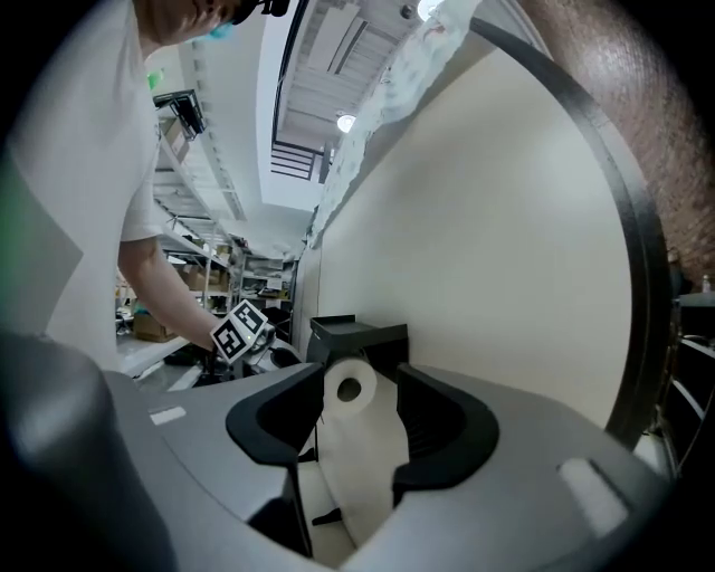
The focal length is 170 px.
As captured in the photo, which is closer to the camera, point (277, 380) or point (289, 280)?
point (277, 380)

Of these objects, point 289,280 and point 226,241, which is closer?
point 226,241

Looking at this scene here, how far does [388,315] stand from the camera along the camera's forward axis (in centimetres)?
27.1

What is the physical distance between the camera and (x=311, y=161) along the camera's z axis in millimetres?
2981

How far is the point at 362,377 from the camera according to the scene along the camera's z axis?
0.220 meters

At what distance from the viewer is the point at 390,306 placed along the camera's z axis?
0.268 m

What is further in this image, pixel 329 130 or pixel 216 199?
pixel 329 130

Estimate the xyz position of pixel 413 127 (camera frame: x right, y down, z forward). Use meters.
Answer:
(0.097, -0.275, 0.233)

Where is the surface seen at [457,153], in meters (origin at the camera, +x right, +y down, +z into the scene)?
(0.120, -0.156, 0.161)

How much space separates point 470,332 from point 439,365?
0.186 feet

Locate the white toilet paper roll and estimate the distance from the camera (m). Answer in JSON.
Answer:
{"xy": [366, 382], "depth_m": 0.221}

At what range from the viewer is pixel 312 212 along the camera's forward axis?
2665 millimetres

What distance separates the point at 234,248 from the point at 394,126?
3128mm

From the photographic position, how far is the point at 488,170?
0.128 metres

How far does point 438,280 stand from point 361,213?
300 mm

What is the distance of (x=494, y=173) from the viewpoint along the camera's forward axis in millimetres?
123

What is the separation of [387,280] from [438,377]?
0.212 metres

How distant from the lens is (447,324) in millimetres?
170
